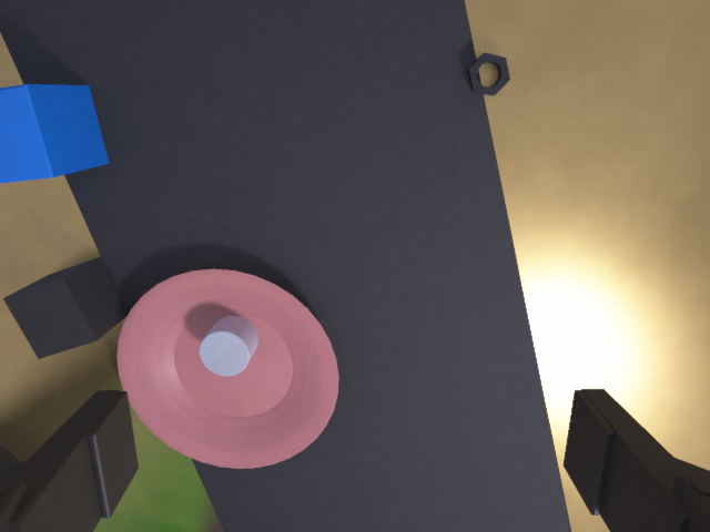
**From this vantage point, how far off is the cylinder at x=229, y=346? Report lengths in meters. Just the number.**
0.314

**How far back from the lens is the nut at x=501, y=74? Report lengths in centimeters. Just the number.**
27.0

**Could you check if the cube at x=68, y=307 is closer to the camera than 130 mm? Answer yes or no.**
no

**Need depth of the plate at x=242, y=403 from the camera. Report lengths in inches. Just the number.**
13.9

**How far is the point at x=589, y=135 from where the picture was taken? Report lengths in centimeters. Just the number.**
28.8

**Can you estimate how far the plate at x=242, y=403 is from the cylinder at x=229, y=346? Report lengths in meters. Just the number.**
0.060

